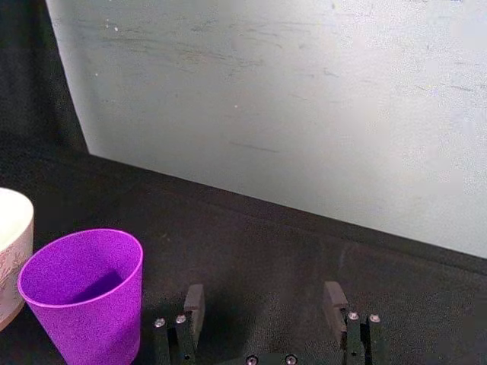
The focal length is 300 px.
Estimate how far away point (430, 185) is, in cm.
60.2
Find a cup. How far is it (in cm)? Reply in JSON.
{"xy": [16, 207], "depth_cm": 24.4}
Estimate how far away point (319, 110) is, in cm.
61.9
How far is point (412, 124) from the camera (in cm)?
56.5
